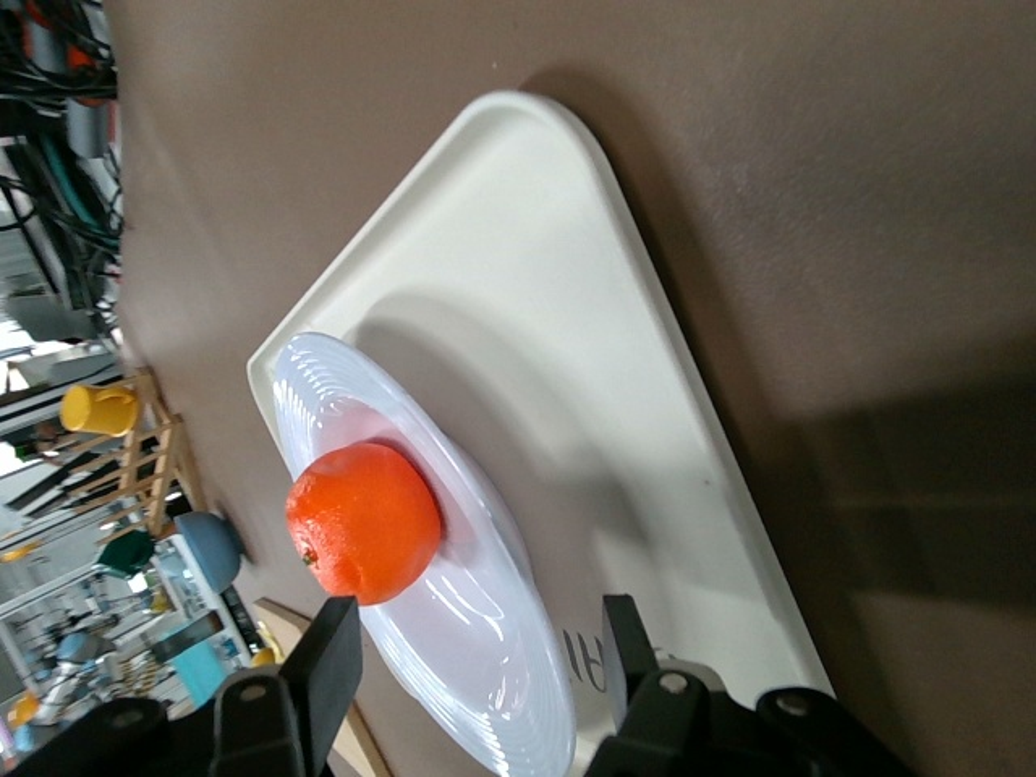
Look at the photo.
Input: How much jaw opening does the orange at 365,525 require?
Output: Around 6.4 centimeters across.
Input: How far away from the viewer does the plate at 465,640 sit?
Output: Somewhere near 30.8 centimeters.
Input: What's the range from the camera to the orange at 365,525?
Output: Close to 26.9 centimeters.
